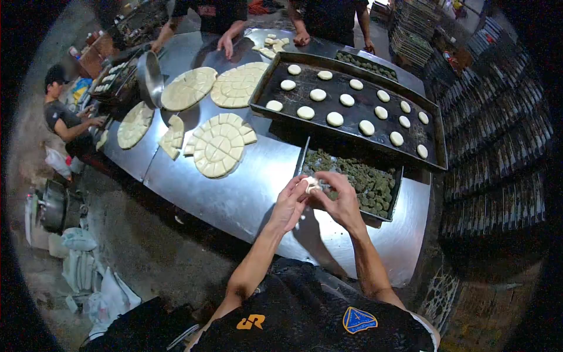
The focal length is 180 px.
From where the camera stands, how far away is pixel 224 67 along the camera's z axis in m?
0.801

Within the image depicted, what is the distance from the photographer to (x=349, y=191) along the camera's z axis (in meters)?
0.368

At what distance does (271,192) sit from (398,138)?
1.707 feet

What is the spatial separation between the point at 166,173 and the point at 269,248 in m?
0.560

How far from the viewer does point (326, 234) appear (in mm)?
580

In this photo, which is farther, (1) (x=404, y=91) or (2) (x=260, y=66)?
(2) (x=260, y=66)

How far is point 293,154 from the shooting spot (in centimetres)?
66.6

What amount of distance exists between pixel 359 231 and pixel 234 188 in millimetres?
445

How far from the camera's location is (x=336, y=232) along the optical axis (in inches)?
23.03

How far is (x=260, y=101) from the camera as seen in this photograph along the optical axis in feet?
2.099

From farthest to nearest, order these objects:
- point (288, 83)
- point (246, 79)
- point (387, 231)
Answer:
point (246, 79)
point (288, 83)
point (387, 231)

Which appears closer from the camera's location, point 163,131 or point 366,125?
point 366,125

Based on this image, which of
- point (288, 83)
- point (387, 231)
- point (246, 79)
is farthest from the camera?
point (246, 79)

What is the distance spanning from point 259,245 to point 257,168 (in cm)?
32.2

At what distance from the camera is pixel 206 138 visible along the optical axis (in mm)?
678

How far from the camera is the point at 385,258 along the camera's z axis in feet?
1.781

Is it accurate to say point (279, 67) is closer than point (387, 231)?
No

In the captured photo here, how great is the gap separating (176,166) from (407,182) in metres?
0.949

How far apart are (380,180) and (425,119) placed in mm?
415

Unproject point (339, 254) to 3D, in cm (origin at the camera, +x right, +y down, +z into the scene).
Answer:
(19.0, 25.0, 55.2)

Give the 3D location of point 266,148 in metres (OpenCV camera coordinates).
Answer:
(-0.058, -0.119, 0.664)

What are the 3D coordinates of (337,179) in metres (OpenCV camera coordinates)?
(0.121, -0.002, 0.386)

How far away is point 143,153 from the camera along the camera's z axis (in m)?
0.699
